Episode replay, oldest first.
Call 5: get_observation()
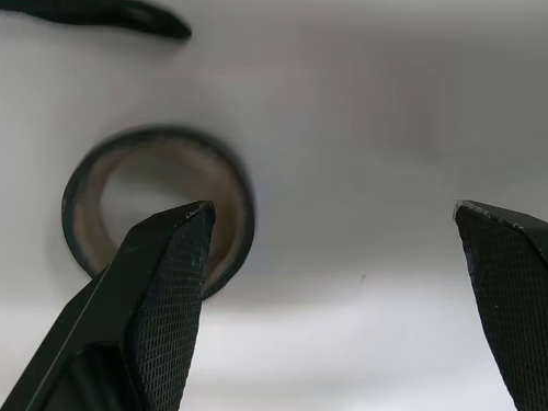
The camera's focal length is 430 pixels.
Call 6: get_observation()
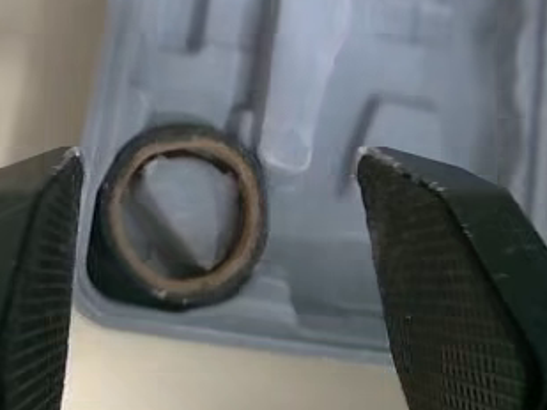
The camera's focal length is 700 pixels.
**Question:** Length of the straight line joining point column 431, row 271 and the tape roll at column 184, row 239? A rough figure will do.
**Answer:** Straight-line distance, point column 431, row 271 to the tape roll at column 184, row 239: 10 centimetres.

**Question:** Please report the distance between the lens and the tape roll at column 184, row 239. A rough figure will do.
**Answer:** In this image, the depth of the tape roll at column 184, row 239 is roughly 17 centimetres.

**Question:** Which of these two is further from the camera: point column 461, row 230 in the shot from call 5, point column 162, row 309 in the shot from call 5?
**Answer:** Between point column 461, row 230 in the shot from call 5 and point column 162, row 309 in the shot from call 5, the object deeper in the scene is point column 461, row 230 in the shot from call 5.

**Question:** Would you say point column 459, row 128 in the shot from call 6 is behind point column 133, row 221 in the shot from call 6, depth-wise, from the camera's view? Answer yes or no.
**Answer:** Yes.

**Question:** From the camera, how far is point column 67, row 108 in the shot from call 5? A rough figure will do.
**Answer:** The distance from the camera to point column 67, row 108 in the shot from call 5 comes out to 10 centimetres.

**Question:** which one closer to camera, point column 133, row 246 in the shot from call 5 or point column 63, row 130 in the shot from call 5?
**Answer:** Comparing point column 133, row 246 in the shot from call 5 and point column 63, row 130 in the shot from call 5, the smaller distance from the camera belongs to point column 133, row 246 in the shot from call 5.

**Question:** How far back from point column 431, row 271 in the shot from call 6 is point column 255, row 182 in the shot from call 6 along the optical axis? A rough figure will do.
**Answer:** Compared with point column 431, row 271 in the shot from call 6, point column 255, row 182 in the shot from call 6 is farther from the lens by 10 centimetres.

